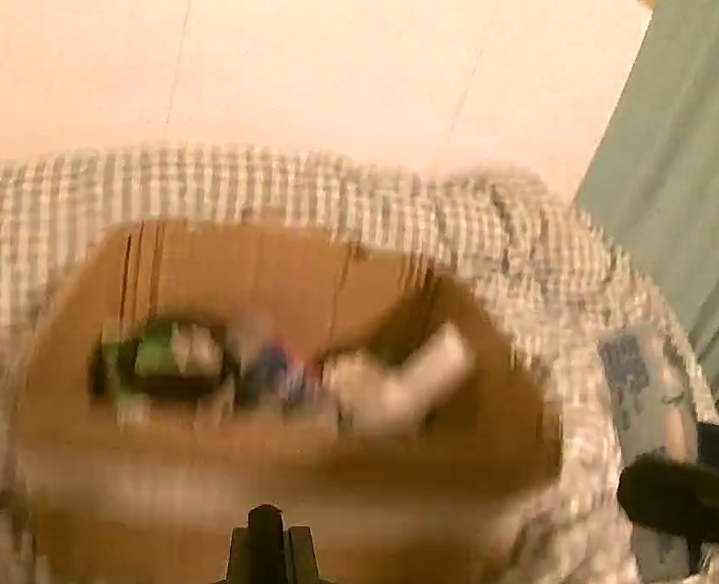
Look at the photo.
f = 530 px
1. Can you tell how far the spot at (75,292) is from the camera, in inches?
10.6 inches
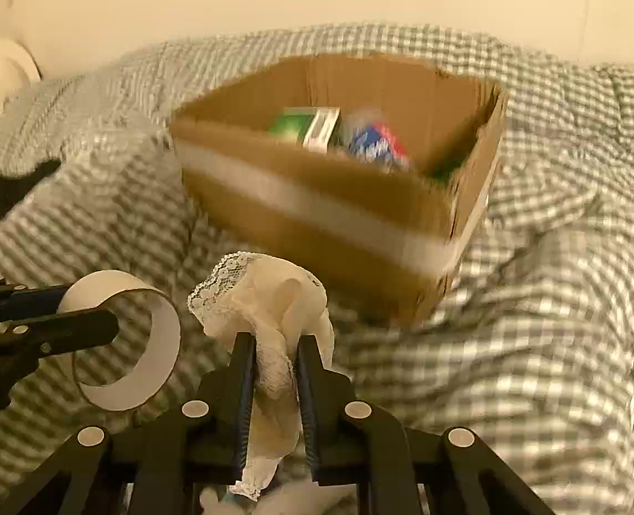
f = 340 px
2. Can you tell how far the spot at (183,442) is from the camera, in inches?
2.4 inches
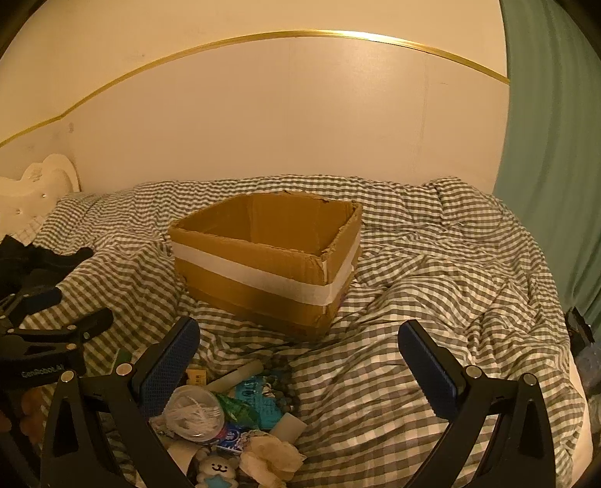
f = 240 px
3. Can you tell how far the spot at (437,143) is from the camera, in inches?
19.2 inches
